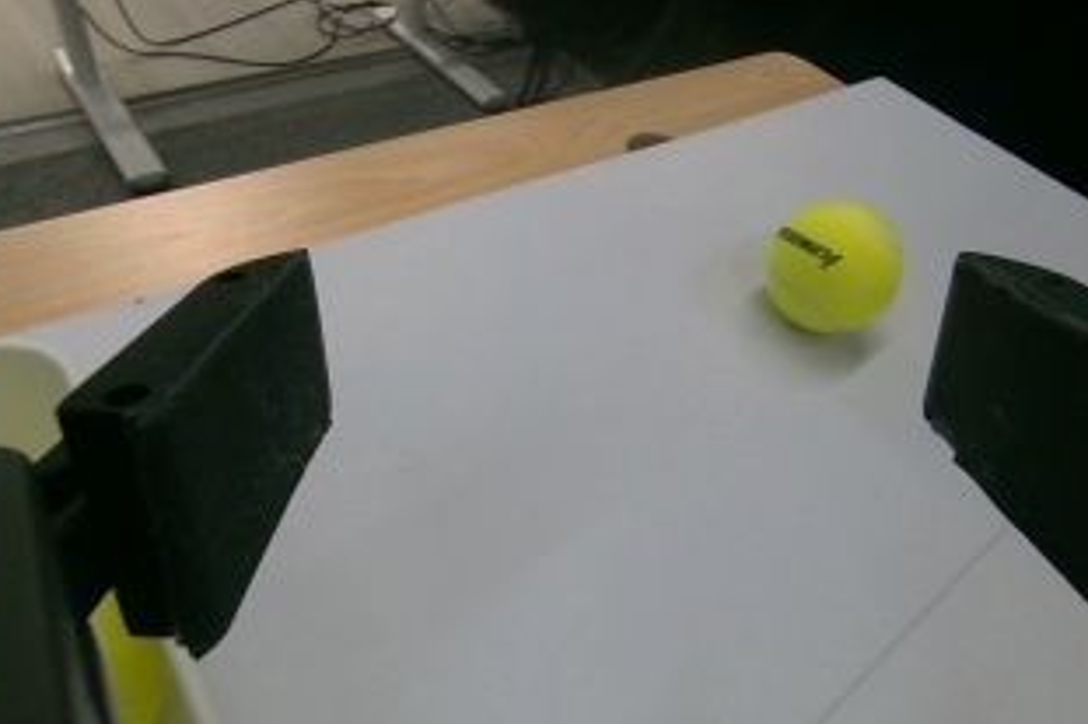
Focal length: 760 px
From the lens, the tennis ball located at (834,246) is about 35.6 centimeters away.
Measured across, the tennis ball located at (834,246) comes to 6.2 centimeters.
